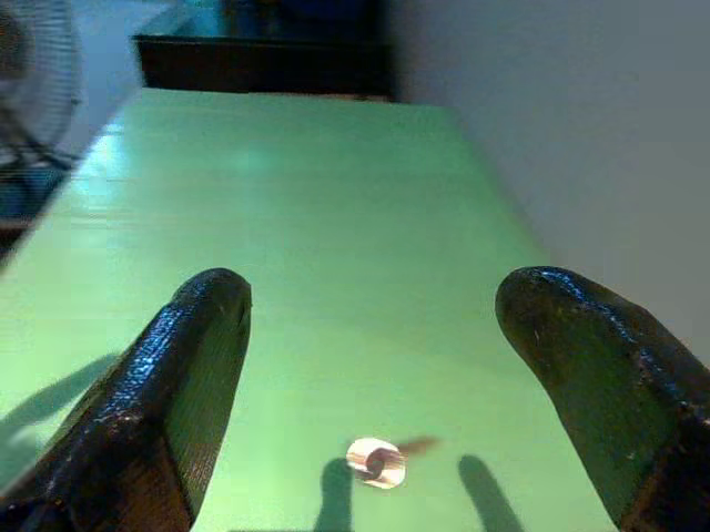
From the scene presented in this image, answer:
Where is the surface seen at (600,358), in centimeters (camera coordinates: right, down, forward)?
(4.0, 1.5, 7.3)

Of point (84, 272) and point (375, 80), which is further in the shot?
point (375, 80)

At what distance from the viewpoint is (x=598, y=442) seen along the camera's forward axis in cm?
7.6

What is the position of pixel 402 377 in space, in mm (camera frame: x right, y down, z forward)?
(29, 71, 284)

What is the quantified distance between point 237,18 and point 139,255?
0.888 meters

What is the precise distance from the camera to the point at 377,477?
0.237 meters

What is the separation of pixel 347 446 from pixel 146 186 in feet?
1.177

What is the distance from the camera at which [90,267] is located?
0.367 metres

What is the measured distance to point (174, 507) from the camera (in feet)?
0.214

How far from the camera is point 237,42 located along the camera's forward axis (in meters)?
0.898

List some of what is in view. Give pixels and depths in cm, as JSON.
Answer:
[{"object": "keys", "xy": [375, 460], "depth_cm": 24.2}]

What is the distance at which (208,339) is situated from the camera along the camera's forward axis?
0.243ft

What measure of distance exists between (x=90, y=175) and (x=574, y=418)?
0.538 meters

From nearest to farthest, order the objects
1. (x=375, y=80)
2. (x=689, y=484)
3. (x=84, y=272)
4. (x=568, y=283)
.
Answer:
1. (x=689, y=484)
2. (x=568, y=283)
3. (x=84, y=272)
4. (x=375, y=80)

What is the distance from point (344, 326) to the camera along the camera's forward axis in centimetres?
31.8

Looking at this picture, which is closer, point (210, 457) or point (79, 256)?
point (210, 457)

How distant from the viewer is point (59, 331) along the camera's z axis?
12.32 inches

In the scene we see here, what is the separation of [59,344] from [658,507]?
0.345 m
